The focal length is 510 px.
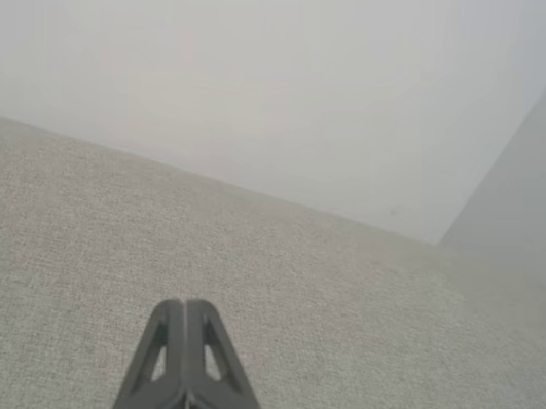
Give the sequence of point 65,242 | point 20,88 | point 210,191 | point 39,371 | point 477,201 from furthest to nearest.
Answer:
point 477,201
point 20,88
point 210,191
point 65,242
point 39,371

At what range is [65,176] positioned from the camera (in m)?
0.371

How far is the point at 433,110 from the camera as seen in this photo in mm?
754

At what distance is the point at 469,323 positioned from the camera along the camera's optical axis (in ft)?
1.337

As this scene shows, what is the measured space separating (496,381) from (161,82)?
50.8 cm

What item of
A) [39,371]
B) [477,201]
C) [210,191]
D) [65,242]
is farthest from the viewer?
[477,201]

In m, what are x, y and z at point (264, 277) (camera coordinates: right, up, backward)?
(-0.006, -0.050, -0.347)

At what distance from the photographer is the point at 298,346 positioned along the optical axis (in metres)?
0.295

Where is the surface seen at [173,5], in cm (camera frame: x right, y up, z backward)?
(-12.2, 24.5, -61.3)

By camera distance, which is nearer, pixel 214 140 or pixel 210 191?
pixel 210 191

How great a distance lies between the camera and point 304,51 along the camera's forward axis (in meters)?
0.678

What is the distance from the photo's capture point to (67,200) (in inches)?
13.34

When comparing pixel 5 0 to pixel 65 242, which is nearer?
pixel 65 242

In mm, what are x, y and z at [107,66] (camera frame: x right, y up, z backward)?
(-213, 181, -632)

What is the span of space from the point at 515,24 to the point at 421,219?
11.88 inches

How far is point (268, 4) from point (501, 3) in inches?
11.80

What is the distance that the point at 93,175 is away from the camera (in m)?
0.394

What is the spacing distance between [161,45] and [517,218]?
0.631 meters

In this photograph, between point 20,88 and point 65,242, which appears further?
point 20,88

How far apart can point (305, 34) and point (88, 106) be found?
29.8 centimetres

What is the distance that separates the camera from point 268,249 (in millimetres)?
387

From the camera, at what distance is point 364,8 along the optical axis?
0.664 m

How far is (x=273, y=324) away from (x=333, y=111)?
0.477 m
